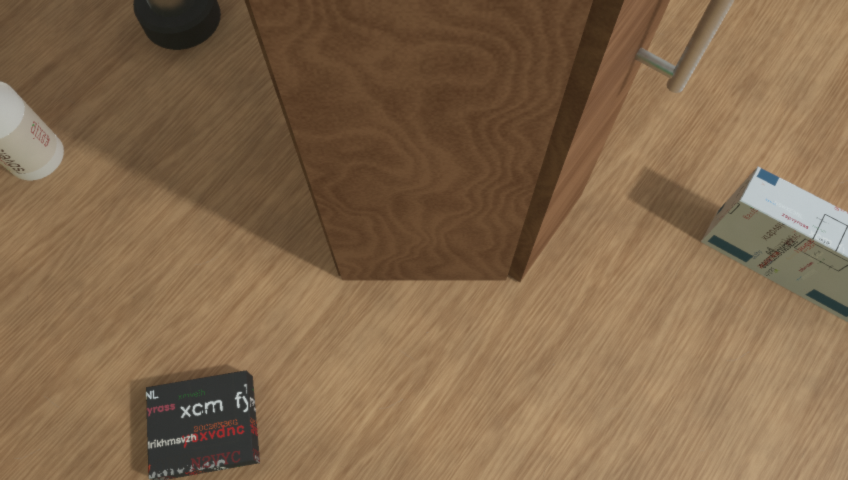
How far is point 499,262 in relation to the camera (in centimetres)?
62.8

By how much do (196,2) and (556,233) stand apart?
43.8 centimetres

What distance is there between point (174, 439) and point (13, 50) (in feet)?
1.53

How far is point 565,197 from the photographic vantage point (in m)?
0.58

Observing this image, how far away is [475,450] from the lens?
2.017 feet

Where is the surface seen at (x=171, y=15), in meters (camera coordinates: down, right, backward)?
(-0.230, -0.258, -0.742)

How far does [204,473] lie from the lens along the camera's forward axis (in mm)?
609

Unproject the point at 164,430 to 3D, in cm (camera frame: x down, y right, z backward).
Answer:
(15.6, -21.3, -59.6)

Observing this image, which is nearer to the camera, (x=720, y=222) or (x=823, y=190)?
(x=720, y=222)

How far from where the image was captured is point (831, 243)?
584mm

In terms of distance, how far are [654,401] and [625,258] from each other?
0.437ft

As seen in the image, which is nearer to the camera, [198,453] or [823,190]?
[198,453]

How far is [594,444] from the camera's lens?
0.62m

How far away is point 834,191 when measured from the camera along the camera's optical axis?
0.70m

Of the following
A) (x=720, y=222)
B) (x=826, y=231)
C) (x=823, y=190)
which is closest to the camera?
(x=826, y=231)

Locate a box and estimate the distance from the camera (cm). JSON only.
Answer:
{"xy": [201, 425], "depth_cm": 59.7}

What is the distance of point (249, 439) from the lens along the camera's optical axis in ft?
1.95

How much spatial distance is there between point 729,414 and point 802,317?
0.12 metres
